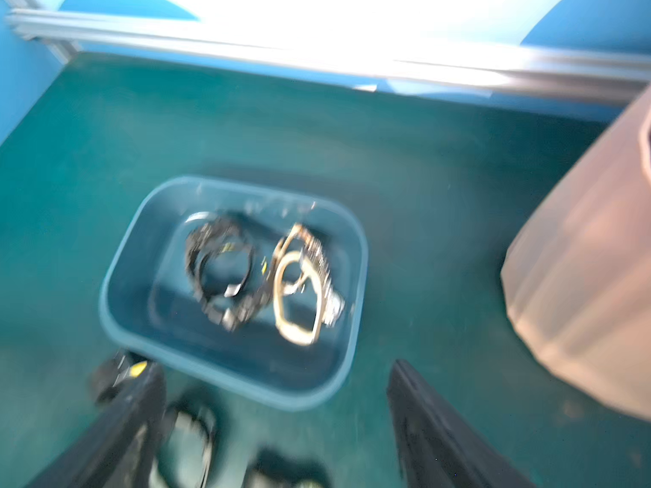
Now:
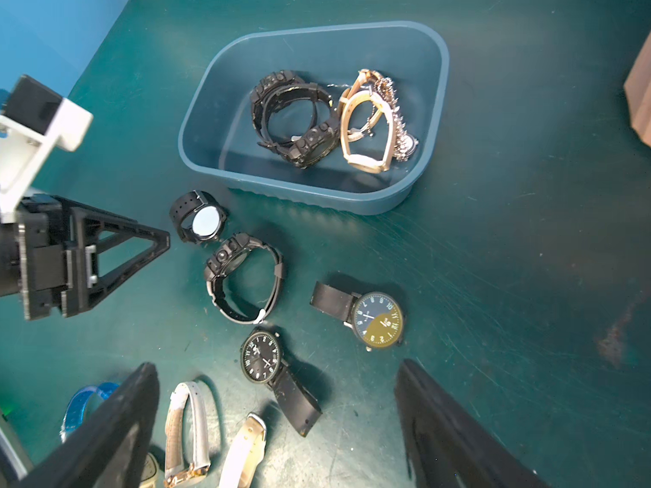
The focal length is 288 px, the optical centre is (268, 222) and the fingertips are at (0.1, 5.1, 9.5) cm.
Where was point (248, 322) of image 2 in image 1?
out of view
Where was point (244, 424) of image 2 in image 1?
out of view
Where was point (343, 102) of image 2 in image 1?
[277, 258]
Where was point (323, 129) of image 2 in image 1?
[256, 298]
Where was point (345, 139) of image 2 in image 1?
[278, 302]
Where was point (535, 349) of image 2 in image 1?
out of view
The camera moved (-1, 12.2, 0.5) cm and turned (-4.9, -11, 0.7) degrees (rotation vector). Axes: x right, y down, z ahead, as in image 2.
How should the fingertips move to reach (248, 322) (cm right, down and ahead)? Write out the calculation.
Match in image 1: out of view, so can't triangulate
Depth ≈ 26.2 cm
Right of the camera ≈ -1.8 cm
Down from the camera ≈ 8.5 cm
Offset = (right, down, depth) - fingertips = (-1.8, 8.5, 26.2) - (0.1, 5.1, 9.5) = (-1.9, 3.4, 16.7) cm
Is that point where the fingertips would close? no
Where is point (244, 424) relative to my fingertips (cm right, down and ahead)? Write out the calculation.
Match in image 1: out of view, so can't triangulate
Depth ≈ 23.0 cm
Right of the camera ≈ -1.9 cm
Down from the camera ≈ 15.2 cm
Offset = (right, down, depth) - fingertips = (-1.9, 15.2, 23.0) - (0.1, 5.1, 9.5) = (-2.0, 10.1, 13.5) cm
Is that point where the fingertips would close? no
